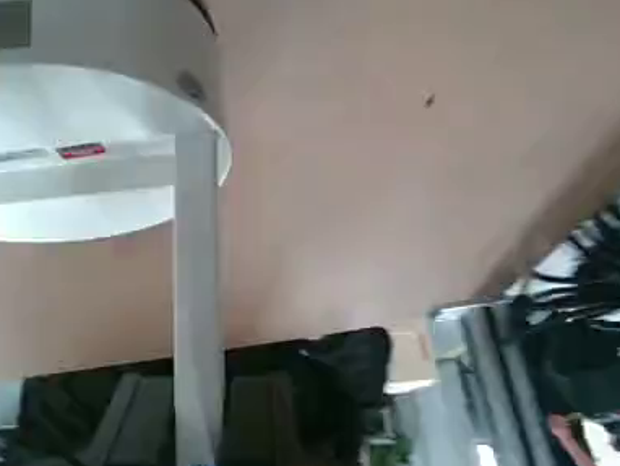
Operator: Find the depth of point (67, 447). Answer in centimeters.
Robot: It's 72.9 centimeters away.
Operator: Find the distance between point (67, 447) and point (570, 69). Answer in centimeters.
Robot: The distance is about 69.2 centimeters.
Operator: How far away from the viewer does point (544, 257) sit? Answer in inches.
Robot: About 20.6 inches.
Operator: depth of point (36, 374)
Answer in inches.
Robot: Its depth is about 24.6 inches.
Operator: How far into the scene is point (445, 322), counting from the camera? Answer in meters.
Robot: The depth is 0.676 meters.
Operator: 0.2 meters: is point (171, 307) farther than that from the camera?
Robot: Yes.
